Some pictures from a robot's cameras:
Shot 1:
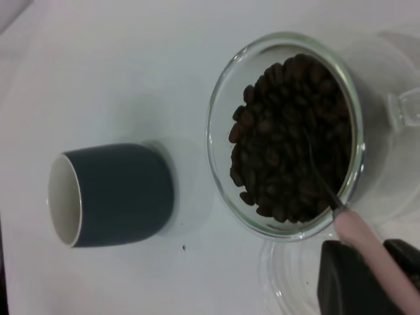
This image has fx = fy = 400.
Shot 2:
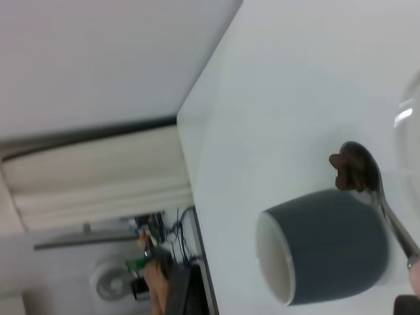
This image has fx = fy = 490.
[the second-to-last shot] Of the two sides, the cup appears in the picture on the left.
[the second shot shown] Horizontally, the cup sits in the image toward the right.
